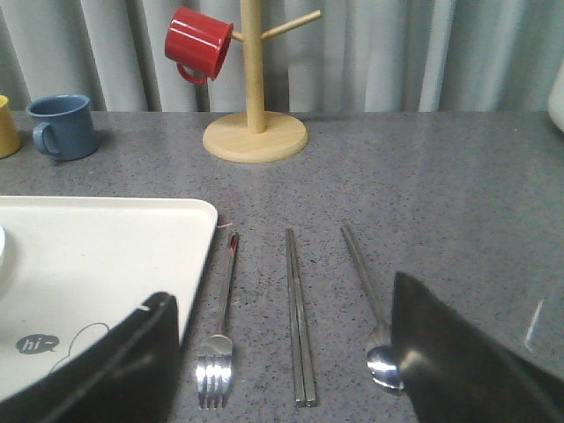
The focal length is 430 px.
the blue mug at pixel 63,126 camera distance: 54.6cm.
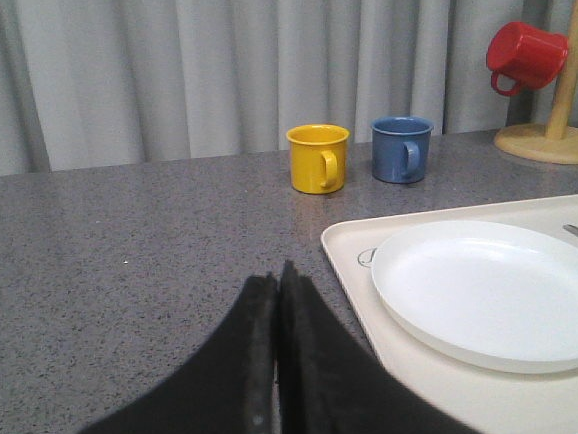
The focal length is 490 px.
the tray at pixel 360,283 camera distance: 42.0cm.
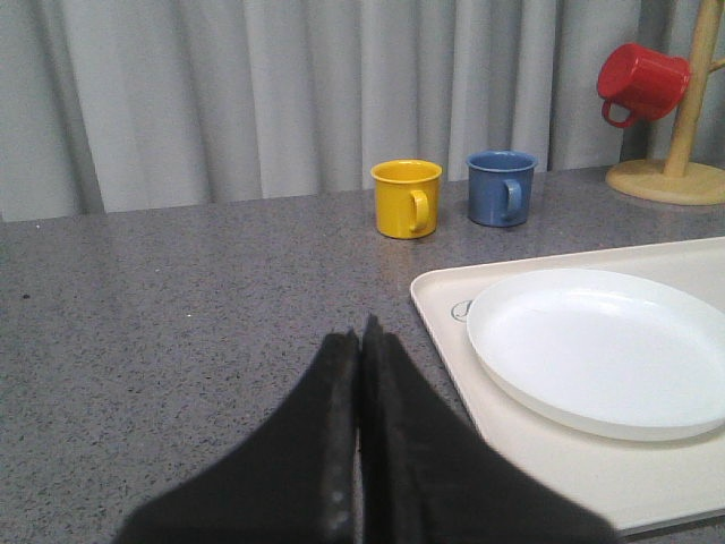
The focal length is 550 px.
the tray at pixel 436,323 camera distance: 43.9cm.
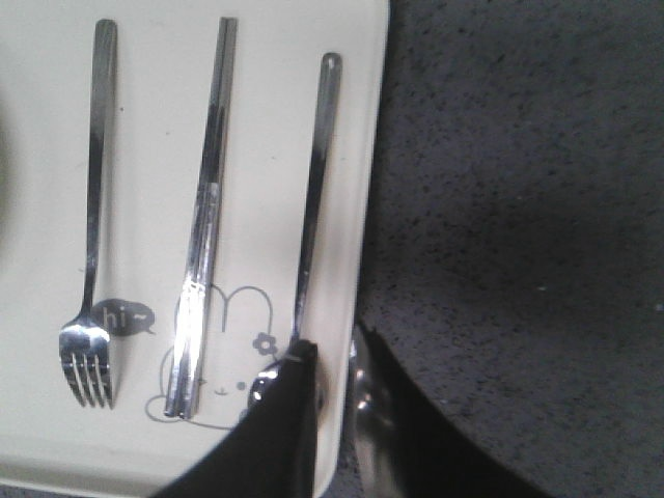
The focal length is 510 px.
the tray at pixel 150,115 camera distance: 24.6cm.
